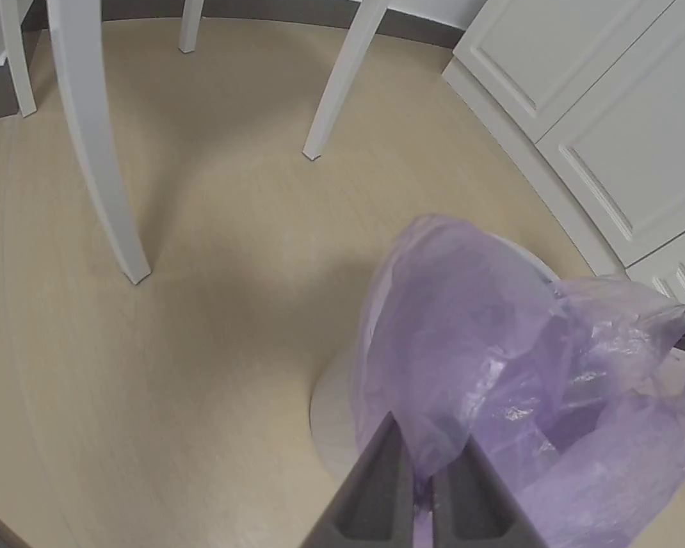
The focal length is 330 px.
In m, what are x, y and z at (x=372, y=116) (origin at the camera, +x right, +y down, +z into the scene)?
(0.056, -0.343, 0.675)

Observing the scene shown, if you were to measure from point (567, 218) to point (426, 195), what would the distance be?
0.434 metres

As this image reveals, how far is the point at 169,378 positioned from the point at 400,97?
2.499ft

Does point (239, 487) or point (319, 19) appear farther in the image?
point (319, 19)

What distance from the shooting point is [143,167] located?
444mm

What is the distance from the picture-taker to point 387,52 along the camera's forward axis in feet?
2.813

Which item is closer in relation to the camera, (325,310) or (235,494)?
(235,494)

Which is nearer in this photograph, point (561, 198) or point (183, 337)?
point (183, 337)

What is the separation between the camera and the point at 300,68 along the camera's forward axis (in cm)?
67.1

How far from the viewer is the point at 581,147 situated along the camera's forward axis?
61.9 cm

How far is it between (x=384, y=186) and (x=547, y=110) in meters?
0.499

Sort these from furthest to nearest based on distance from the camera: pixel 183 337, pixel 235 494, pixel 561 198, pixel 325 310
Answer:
pixel 561 198 → pixel 325 310 → pixel 183 337 → pixel 235 494

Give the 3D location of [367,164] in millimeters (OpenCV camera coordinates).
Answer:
(42, -205, 599)

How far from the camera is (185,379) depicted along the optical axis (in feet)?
1.160

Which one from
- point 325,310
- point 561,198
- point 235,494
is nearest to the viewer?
point 235,494

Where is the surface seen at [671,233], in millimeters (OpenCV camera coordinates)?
(711, -71, 496)

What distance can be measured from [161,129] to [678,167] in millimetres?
992

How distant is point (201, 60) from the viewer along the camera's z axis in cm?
57.9

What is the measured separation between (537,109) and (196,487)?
977 millimetres

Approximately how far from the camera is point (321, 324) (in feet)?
1.422

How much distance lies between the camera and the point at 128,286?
0.374m

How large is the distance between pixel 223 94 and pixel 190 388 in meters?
0.497

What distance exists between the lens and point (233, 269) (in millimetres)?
428
